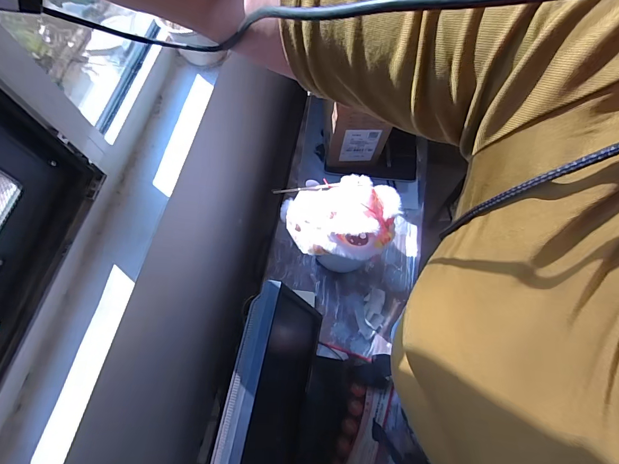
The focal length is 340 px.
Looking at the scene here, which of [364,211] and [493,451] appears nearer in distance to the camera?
[493,451]

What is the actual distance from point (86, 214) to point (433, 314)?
0.594 meters

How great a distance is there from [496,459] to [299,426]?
2.068 ft

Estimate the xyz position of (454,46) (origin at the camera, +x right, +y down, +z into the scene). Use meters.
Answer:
(0.077, -0.098, 0.181)

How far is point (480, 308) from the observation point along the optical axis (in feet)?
0.713

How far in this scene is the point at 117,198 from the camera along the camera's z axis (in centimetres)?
62.1

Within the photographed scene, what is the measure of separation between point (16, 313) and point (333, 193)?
577mm

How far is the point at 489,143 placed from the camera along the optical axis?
194 millimetres

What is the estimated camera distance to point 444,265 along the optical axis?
0.245 meters

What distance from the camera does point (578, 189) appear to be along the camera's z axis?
16.6 cm

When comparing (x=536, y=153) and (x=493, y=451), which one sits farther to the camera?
(x=493, y=451)

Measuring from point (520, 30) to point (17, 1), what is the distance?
0.326 meters

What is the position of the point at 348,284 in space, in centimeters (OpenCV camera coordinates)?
(11.2, 15.2, 98.0)

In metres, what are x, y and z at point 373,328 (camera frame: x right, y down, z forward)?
(0.175, 0.263, 0.923)

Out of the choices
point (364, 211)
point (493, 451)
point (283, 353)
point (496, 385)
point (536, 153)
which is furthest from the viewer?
point (283, 353)

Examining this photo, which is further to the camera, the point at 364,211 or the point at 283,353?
the point at 283,353

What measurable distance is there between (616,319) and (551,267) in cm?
3.6

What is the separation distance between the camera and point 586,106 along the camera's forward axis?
157 millimetres

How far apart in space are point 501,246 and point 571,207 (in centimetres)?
4.1

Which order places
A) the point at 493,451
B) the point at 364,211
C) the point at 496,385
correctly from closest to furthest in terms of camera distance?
the point at 496,385, the point at 493,451, the point at 364,211

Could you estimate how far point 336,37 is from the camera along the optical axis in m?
0.207

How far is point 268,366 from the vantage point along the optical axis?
82.0cm

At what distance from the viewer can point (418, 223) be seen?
3.452 feet
